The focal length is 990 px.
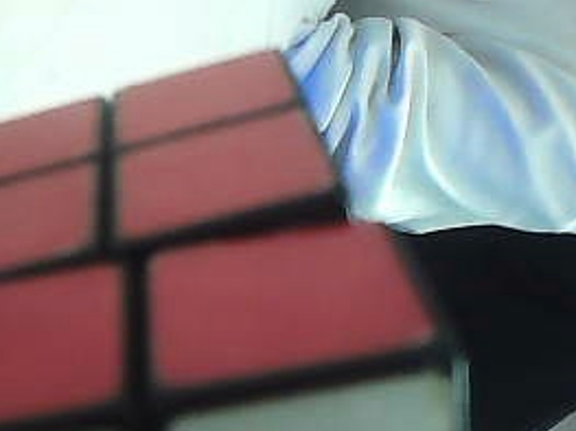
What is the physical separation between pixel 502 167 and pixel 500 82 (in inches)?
2.16

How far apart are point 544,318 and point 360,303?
0.83 m

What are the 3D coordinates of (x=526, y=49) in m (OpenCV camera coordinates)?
(0.158, -0.110, 0.685)

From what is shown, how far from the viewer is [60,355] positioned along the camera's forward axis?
6.2 centimetres

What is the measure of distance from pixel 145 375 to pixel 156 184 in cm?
2.6

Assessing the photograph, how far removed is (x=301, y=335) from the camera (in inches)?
2.38

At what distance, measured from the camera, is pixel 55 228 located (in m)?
0.08

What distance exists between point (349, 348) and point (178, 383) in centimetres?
1.0

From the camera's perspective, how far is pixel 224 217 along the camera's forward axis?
7.4 centimetres

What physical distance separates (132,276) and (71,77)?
0.16 metres

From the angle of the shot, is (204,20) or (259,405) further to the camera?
(204,20)

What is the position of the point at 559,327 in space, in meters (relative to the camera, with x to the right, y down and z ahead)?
(0.233, 0.097, 0.865)

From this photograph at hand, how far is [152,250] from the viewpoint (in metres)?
0.07

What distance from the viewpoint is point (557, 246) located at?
2.830 ft

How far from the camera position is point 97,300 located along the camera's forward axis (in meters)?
0.07

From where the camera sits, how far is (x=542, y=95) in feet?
2.15

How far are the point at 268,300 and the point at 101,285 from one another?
1.3cm

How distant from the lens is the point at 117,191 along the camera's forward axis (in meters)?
0.08

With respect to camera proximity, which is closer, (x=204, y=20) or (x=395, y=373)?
(x=395, y=373)

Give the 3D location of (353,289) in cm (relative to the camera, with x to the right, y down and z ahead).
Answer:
(0.4, 0.5, 6.5)
